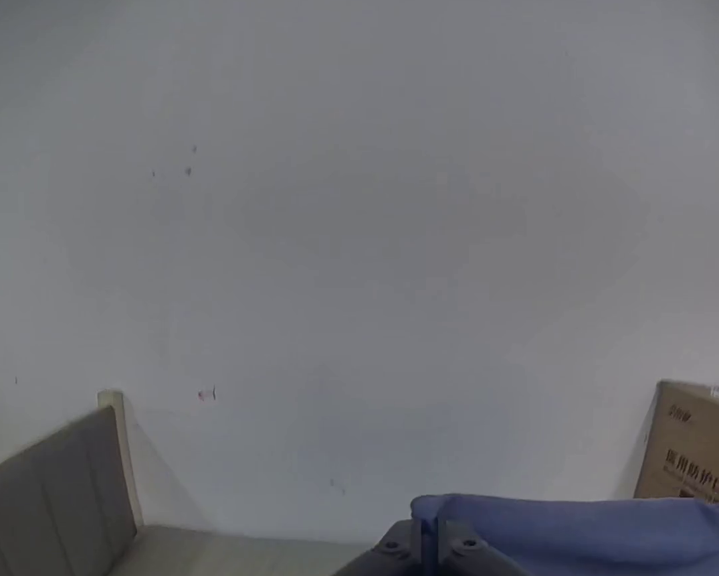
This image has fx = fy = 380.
In this picture, how far from the camera is the surface at (x=209, y=240)? I need it in centimetres. -> 87.7
Find the real distance, not the image one, between the surface at (x=209, y=240) and the surface at (x=540, y=325). I need it in centimetres. -> 82.5
How far is the surface at (x=310, y=193) to the surface at (x=366, y=404)? I need it in centimetres. -> 50.8
what is distance of the surface at (x=374, y=441) to the camera
I need it in centimetres. -> 85.5
